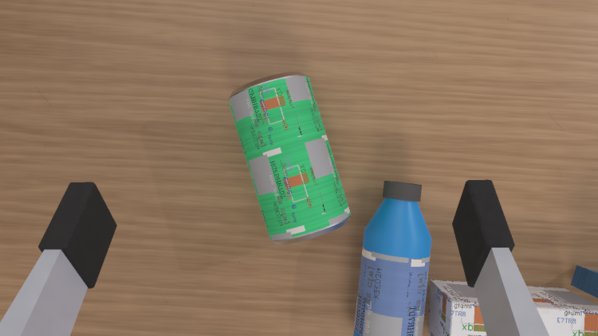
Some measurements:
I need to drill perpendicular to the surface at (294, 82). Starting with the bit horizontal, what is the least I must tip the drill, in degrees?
Roughly 50°.
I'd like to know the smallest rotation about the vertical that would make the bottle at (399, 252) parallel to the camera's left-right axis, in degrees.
Roughly 84°.
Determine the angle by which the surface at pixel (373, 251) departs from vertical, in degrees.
Roughly 39°.
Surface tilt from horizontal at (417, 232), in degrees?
Roughly 38°.
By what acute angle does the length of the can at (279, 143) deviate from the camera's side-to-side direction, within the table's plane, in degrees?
Roughly 73°.
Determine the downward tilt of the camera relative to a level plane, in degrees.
Roughly 88°.
